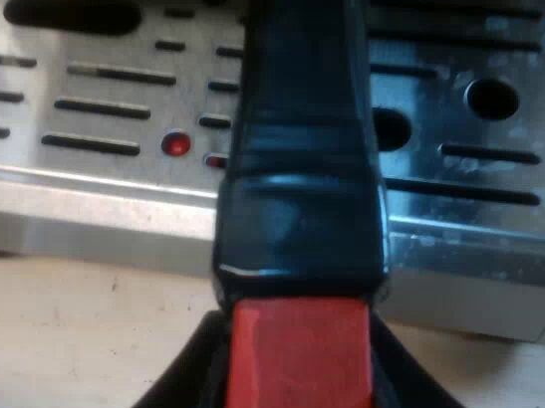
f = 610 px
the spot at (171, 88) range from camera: 9 inches
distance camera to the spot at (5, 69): 10 inches
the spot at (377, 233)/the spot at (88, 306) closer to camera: The spot at (377, 233)
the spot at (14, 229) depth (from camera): 9 inches
